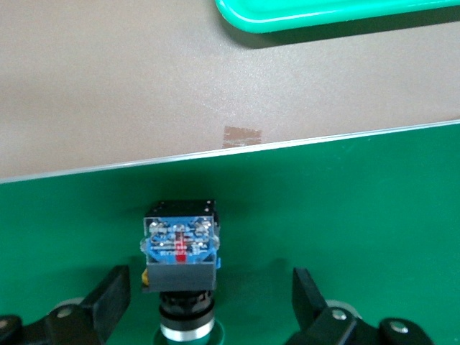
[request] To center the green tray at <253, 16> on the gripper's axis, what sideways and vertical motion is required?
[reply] right 2.6 cm, up 16.3 cm
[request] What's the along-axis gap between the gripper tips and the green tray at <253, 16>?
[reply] 4.2 cm
